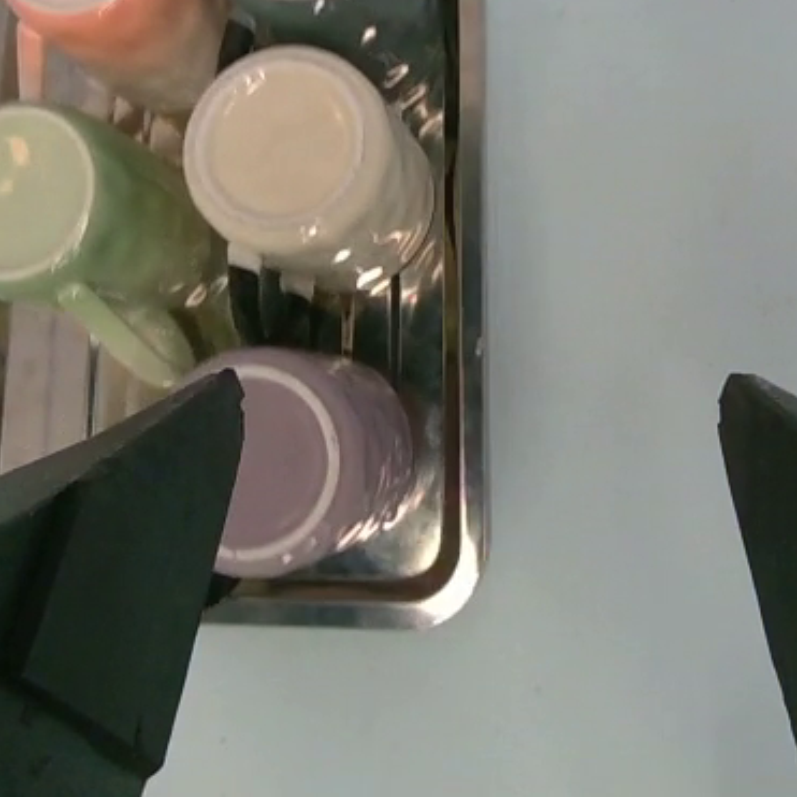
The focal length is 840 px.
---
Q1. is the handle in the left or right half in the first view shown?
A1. Left.

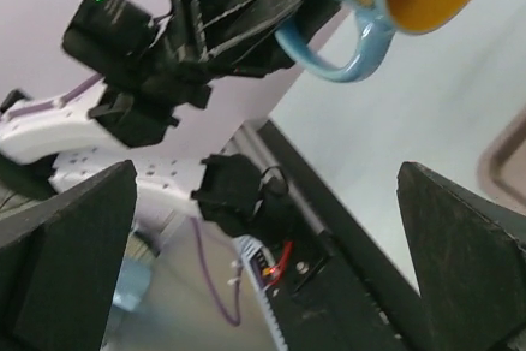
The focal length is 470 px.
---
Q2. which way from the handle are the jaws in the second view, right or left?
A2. Left.

